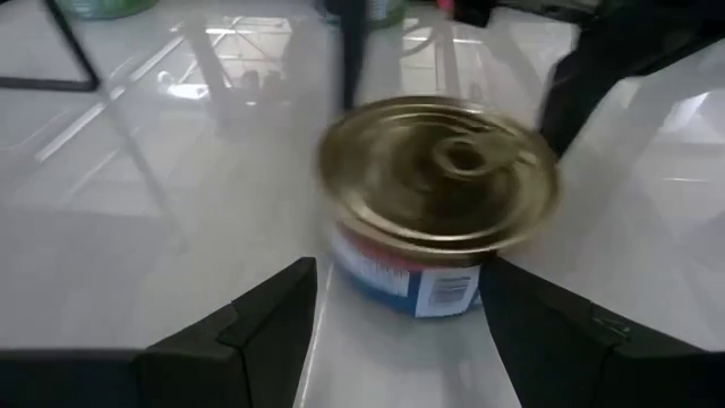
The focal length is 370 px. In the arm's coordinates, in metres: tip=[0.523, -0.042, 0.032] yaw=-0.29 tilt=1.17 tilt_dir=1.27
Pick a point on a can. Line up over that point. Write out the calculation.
Can: pixel (436, 194)
Where the gripper would land: (399, 272)
Offset right in the image ≈ 0.012 m
Offset up in the image ≈ 0.021 m
Image right, in the arm's axes = (cos(yaw), sin(yaw)) = (cos(-0.29), sin(-0.29)) = (0.958, -0.286)
Image up, in the arm's axes = (-sin(yaw), cos(yaw)) = (0.286, 0.958)
Move = offset right * image right + offset up * image up = 0.012 * (0.958, -0.286) + 0.021 * (0.286, 0.958) = (0.018, 0.017) m
Target = tip + move = (0.523, -0.042) + (0.018, 0.017) = (0.541, -0.025) m
Length of the move = sqrt(0.018^2 + 0.017^2) = 0.025 m
Lined up already (within 0.02 m)? 0.025 >= 0.02, so no
